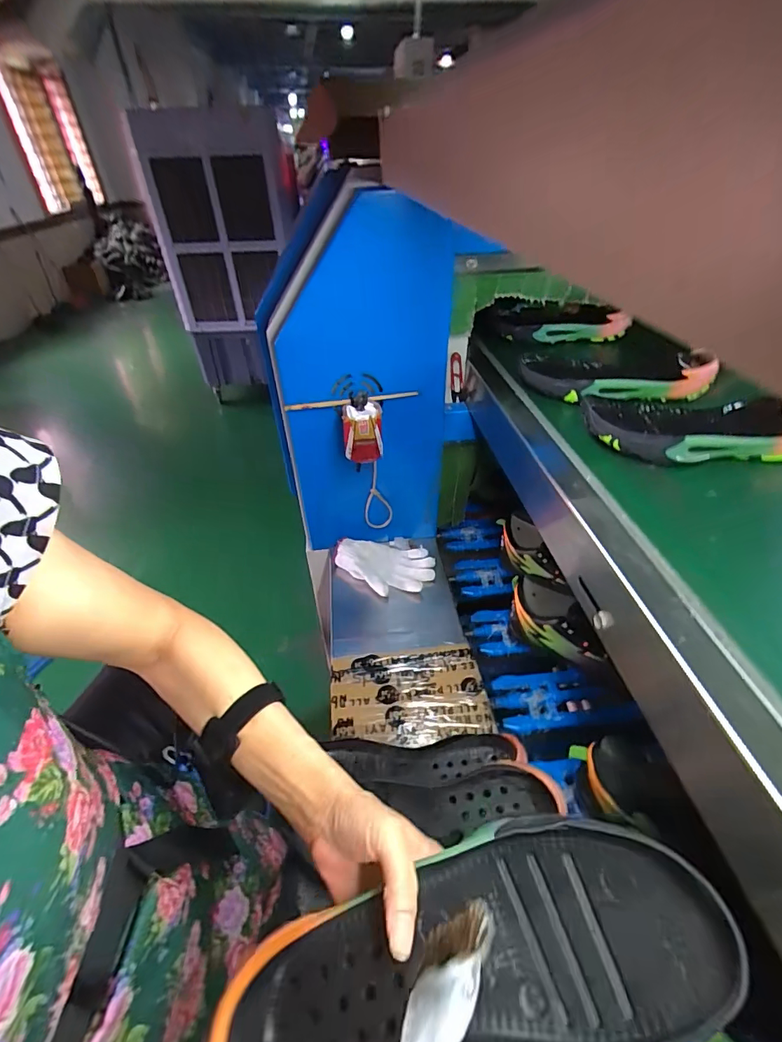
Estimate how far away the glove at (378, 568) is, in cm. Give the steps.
Edge pixels: (334, 564), (435, 564)
True size ≈ 20.3 cm
Apparent size = 435 − 334 = 101 px
Focal length ≈ 440 px
Distance = focal length × true size ÷ apparent size = 440 × 20.3 ÷ 101 = 88.4 cm
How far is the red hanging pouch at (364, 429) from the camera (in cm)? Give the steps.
Edge pixels: (360, 392), (363, 464)
True size ≈ 12.3 cm
Apparent size = √((363 − 360)² + (464 − 392)²) = 72 px
Distance = focal length × true size ÷ apparent size = 440 × 12.3 ÷ 72 = 75.2 cm
